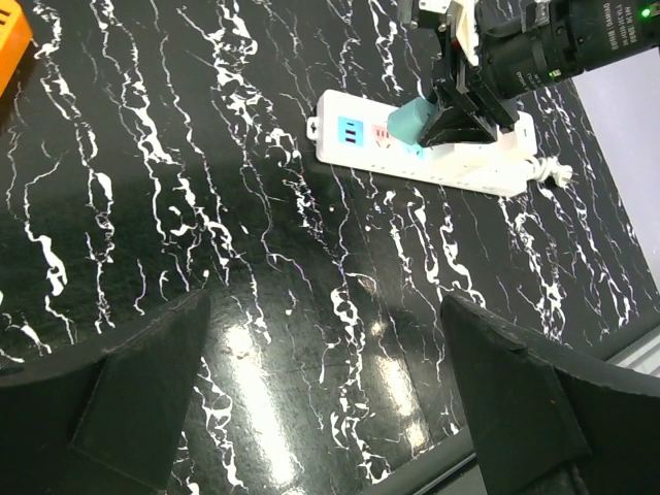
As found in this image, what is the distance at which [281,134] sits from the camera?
450 millimetres

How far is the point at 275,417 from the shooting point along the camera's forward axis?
385 mm

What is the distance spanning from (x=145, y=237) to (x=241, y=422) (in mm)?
193

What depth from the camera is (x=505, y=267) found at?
1.786 feet

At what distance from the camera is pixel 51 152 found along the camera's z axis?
35.5cm

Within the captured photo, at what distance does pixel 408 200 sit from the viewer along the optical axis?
1.646ft

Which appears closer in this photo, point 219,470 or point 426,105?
point 219,470

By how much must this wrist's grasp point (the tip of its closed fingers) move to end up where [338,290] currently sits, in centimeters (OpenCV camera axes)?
(1.0, 2.3, 29.0)

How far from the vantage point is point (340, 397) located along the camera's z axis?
415 millimetres

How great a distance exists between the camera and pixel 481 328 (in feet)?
0.374

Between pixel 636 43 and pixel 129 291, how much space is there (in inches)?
16.75

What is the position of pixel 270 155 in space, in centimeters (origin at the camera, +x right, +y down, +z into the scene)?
(-6.7, -10.5, 44.0)

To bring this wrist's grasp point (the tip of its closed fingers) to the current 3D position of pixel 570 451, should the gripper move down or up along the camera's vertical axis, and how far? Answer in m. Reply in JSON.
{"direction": "down", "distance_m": 0.017}

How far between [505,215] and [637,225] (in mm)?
309

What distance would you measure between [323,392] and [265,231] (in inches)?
6.90

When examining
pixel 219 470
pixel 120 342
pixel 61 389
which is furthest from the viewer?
pixel 219 470

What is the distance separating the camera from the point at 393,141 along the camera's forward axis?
1.550 feet

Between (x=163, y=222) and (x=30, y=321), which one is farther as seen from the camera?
(x=163, y=222)

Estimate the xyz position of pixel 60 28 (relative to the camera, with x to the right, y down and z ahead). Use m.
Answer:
(-0.259, -0.213, 0.380)

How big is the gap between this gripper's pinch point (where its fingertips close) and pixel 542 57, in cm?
25.8

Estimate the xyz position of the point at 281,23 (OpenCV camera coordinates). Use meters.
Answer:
(-0.061, -0.276, 0.482)

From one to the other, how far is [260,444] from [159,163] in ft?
0.940

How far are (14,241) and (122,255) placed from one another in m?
0.081

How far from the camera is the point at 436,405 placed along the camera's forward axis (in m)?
0.458

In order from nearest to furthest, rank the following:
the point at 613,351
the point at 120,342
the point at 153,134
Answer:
the point at 120,342 < the point at 153,134 < the point at 613,351

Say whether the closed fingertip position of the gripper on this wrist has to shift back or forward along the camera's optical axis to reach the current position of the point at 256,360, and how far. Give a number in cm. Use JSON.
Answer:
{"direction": "forward", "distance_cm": 24.0}

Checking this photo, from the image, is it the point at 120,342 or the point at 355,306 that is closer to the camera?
the point at 120,342
